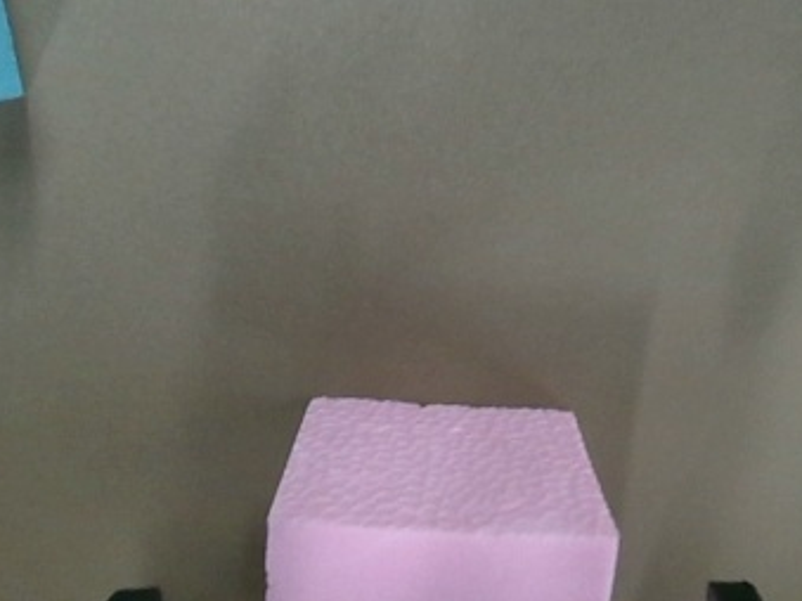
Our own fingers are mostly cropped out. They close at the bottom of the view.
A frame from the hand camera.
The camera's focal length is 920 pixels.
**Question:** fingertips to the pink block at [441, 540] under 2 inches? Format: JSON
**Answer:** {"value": true}

